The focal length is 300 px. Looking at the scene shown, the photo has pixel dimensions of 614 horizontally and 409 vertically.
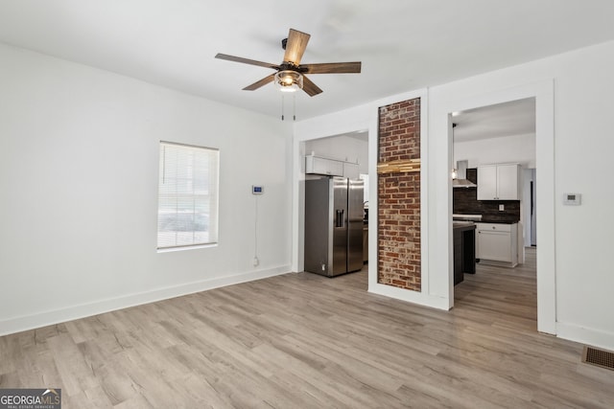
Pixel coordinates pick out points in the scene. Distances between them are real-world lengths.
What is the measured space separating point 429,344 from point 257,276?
3.03 m

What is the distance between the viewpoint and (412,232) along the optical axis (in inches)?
157

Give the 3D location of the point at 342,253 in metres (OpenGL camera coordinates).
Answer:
(0.65, -0.88, -5.44)

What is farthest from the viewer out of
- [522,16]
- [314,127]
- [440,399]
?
[314,127]

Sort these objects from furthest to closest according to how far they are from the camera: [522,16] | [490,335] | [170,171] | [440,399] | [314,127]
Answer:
[314,127]
[170,171]
[490,335]
[522,16]
[440,399]

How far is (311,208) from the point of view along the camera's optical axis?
18.3 ft

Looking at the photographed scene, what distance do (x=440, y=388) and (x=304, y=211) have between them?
3.88m

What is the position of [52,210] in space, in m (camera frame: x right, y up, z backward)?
(-2.70, -0.06, -3.20)

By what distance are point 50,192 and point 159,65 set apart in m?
1.79

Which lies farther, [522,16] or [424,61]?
[424,61]

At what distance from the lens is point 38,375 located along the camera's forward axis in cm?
225

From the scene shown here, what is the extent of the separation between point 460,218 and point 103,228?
6.92 metres

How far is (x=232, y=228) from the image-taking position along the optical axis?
4.78 meters

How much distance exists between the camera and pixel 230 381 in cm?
221

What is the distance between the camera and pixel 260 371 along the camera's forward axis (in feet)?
7.68

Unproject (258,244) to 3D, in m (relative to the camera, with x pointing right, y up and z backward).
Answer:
(-0.82, -0.68, -5.14)

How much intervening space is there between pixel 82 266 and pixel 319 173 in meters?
3.98

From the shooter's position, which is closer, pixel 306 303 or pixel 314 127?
pixel 306 303

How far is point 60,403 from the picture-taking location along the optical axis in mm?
1943

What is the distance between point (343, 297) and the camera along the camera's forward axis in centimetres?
416

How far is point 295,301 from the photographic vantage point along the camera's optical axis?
3977 millimetres

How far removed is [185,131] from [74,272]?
2.17 m

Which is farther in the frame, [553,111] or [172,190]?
[172,190]
